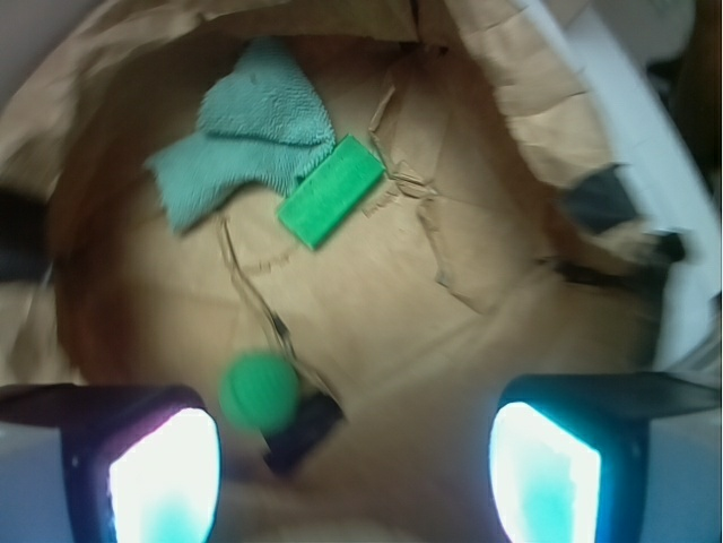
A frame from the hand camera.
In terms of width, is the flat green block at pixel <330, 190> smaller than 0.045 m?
yes

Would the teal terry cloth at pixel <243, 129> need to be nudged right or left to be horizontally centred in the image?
right

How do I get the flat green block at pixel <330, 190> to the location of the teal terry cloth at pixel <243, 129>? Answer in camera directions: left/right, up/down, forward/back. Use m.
left 0.044 m / up 0.028 m / back 0.015 m

